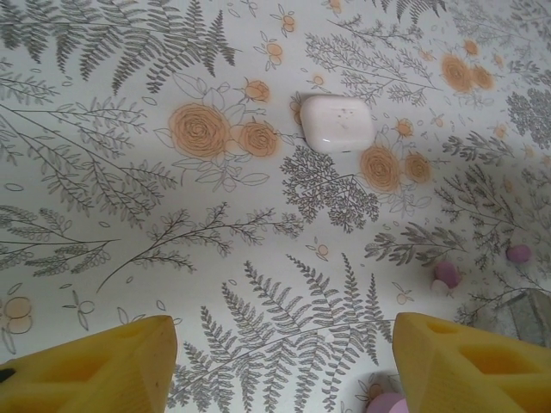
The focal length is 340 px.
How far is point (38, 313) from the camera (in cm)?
16.3
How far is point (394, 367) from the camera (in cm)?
23.1
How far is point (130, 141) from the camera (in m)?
0.203
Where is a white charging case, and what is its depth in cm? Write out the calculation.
Position in the image: (337, 124)
Endpoints: (334, 95), (340, 152)
Apparent span = √((340 − 334)² + (152 − 95)²) = 57 px
Actual span ≈ 4.3 cm
Distance = focal length × actual span ÷ apparent span = 340 × 4.3 ÷ 57 = 25.6 cm
